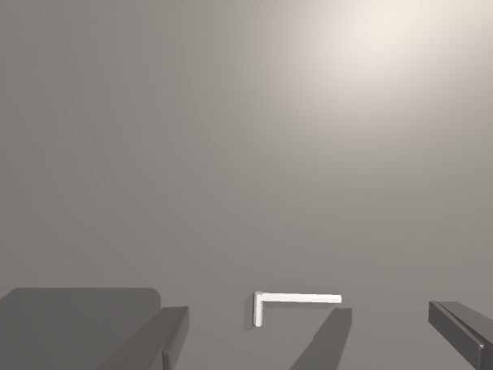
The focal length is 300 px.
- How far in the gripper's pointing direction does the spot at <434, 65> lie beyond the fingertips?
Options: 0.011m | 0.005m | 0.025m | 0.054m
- 0.054m
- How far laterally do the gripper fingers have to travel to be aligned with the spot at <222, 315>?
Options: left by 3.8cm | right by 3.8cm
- left by 3.8cm
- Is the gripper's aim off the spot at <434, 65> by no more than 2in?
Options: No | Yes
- No
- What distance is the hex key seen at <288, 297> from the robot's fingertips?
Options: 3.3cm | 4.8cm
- 4.8cm
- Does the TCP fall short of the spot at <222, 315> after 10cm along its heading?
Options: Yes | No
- No
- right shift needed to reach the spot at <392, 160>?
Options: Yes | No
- Yes
